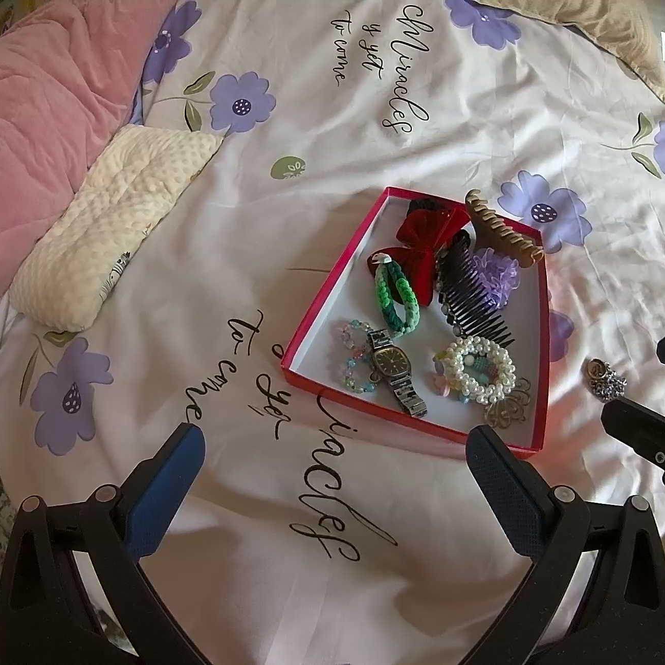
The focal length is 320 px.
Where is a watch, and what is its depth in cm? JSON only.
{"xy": [388, 358], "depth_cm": 25.4}
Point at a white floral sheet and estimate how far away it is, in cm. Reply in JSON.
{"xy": [331, 534], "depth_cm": 17.7}
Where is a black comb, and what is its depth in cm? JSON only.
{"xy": [462, 296], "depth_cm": 27.5}
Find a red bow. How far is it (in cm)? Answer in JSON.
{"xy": [425, 231], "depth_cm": 31.7}
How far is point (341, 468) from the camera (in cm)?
18.0
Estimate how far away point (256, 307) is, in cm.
30.7
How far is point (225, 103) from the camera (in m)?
0.462
